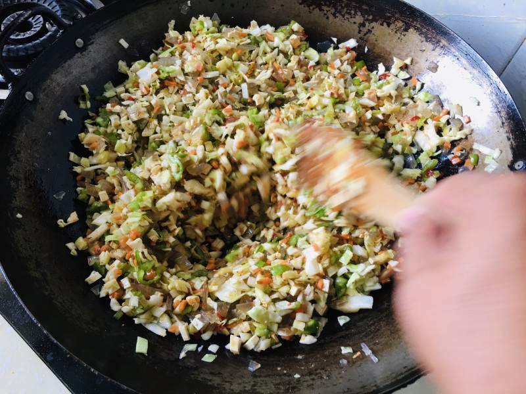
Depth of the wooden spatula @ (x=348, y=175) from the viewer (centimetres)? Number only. 43.4
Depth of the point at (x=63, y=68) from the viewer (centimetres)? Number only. 50.5
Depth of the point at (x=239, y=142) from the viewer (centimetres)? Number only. 50.1
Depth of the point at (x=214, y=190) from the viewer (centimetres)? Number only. 50.8
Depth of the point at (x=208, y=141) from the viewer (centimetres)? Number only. 50.9
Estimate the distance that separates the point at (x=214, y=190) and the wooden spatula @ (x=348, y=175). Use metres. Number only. 0.130
